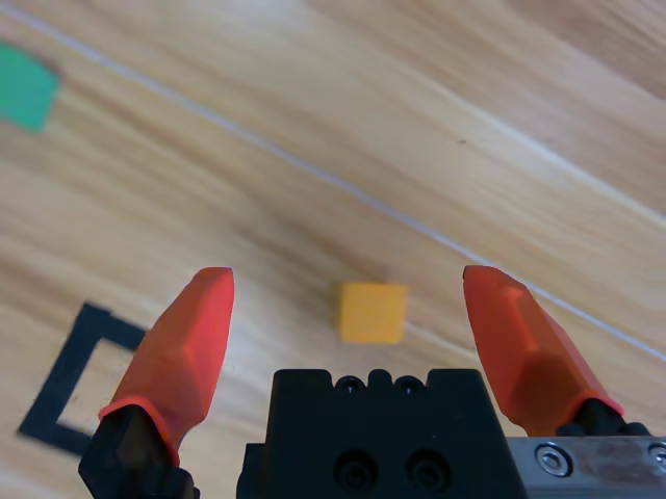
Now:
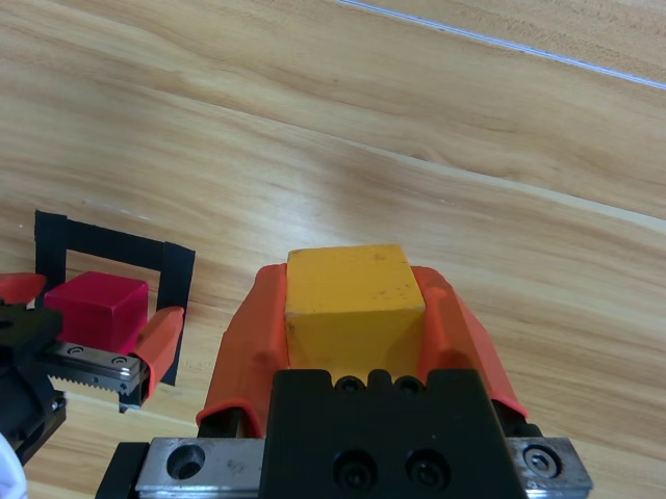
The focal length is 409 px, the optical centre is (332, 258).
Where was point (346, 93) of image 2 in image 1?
[374, 267]
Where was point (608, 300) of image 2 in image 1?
hidden
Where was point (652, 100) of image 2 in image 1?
[571, 317]
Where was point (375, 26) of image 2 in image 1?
[404, 228]
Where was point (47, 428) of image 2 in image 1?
out of view
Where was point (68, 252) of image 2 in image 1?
[100, 339]
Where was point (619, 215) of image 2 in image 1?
hidden
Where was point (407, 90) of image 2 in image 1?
[417, 275]
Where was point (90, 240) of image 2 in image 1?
[126, 335]
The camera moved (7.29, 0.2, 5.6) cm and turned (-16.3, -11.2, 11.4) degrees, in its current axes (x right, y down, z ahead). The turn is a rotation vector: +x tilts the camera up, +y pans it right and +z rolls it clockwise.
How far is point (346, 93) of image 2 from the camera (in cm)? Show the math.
Same point in image 1: (374, 267)
Lens distortion: small
With the camera's turn undone = (374, 267) rotated by (16.3, 11.2, -11.4) degrees = (450, 129)
Shift in x = 450 − 346 = 104 px
Pixels from centre = 450 − 332 = 118 px
Depth = (focal length × move right − pixels from centre × move ahead) ÷ shift = (409 × 7.29 − 118 × 5.6) ÷ 104 = (2981.61 − 660.8) ÷ 104 = 2320.81 ÷ 104 = 22.3 cm
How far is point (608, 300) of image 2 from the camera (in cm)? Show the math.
Same point in image 1: hidden, so can't triangulate
Depth ≈ 24.9 cm
